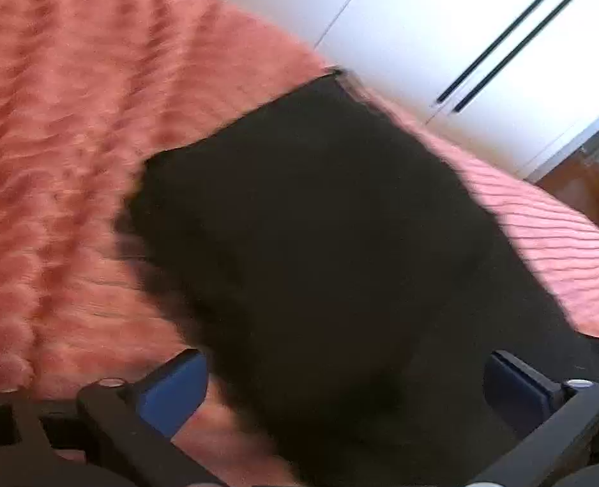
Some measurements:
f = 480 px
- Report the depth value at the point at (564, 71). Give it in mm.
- Maybe 1150 mm.
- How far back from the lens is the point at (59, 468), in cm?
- The point at (59, 468) sits about 6.3 cm away.
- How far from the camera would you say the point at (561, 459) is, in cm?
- Its depth is about 6.5 cm.
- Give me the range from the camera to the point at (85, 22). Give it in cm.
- Approximately 22.3 cm.
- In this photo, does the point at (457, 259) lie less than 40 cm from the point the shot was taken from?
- Yes.
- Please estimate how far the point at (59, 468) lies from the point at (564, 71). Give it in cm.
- Somewhere around 143.6 cm.
